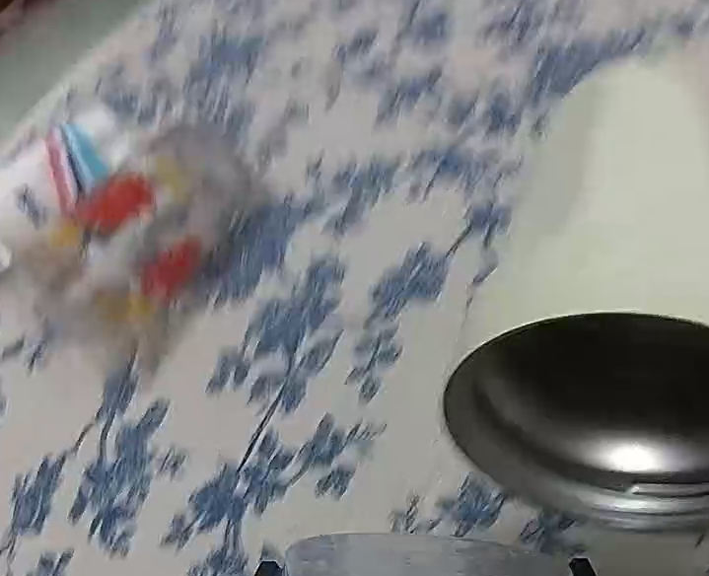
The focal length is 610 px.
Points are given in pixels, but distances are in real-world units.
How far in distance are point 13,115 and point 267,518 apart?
50.2 centimetres

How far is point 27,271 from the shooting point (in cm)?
20.4

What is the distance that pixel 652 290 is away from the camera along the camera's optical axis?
0.316ft

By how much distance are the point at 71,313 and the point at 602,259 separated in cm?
17.5

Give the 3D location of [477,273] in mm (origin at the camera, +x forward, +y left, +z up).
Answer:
(223, -45, 6)

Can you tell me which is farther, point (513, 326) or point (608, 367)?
point (608, 367)

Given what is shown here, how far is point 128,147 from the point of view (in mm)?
298

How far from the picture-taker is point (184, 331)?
0.243 metres

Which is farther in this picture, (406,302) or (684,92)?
(406,302)

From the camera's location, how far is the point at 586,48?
1.030 ft

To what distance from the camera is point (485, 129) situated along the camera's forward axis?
0.915 ft

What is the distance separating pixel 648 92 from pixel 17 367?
0.285 m

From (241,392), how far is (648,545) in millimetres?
147

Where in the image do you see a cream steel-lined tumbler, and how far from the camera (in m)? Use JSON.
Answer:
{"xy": [634, 354], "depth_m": 0.155}

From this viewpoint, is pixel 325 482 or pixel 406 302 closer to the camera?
pixel 325 482

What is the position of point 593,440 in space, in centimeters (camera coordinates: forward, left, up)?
(15.8, -6.7, -4.1)

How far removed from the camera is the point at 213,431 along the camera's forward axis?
0.208m

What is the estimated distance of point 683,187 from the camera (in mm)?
120
